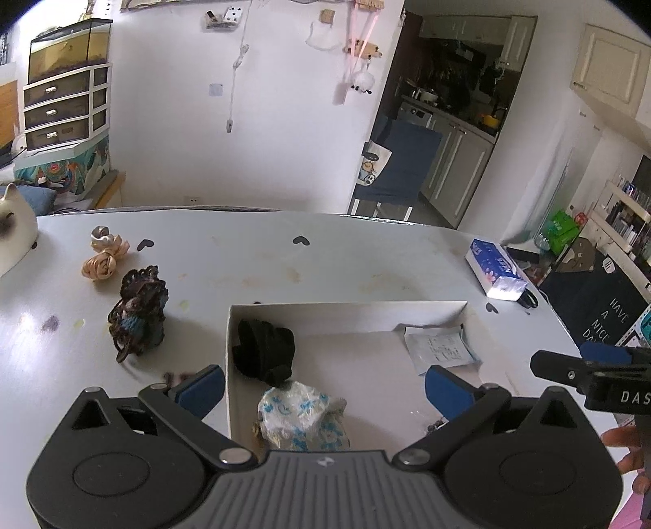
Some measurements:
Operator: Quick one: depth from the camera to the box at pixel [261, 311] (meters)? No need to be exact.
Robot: Roughly 0.32 metres.
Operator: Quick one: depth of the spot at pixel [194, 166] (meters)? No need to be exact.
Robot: Roughly 1.15 metres.
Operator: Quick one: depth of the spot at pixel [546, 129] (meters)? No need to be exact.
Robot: Roughly 1.23 metres.
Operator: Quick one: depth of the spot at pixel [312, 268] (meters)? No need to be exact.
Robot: Roughly 0.45 metres.
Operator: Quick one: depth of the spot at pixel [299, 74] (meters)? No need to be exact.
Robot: Roughly 0.96 metres.
